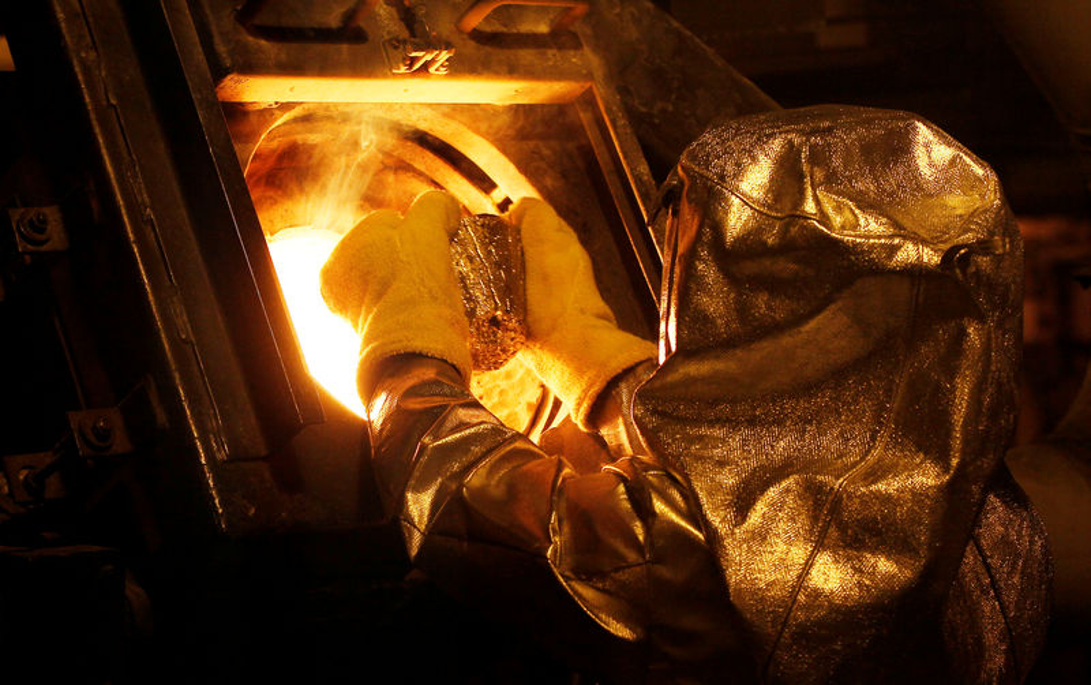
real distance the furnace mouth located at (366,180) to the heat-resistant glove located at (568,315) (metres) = 0.3
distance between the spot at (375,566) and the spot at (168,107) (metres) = 0.5
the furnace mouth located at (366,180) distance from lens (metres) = 1.6
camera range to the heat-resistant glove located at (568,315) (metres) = 1.5
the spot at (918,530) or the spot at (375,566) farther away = spot at (375,566)
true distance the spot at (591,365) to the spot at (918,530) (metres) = 0.4
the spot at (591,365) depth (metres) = 1.5
